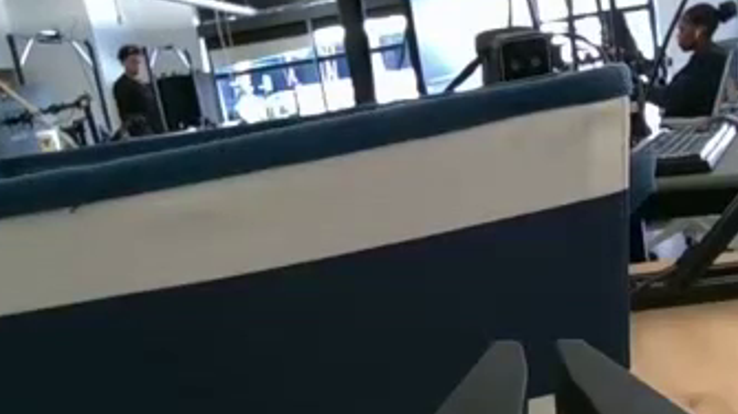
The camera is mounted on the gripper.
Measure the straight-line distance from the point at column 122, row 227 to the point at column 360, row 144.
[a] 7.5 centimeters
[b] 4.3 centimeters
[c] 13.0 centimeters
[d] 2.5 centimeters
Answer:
a
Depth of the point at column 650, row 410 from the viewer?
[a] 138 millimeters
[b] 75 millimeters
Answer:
b
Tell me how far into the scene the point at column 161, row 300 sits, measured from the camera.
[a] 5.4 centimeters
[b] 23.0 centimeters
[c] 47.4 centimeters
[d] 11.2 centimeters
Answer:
b
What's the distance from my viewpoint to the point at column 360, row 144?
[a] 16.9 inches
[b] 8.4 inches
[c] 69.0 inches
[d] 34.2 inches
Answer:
b
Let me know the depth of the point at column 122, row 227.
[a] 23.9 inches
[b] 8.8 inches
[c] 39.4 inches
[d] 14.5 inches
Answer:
b
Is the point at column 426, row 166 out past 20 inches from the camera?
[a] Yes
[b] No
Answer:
b
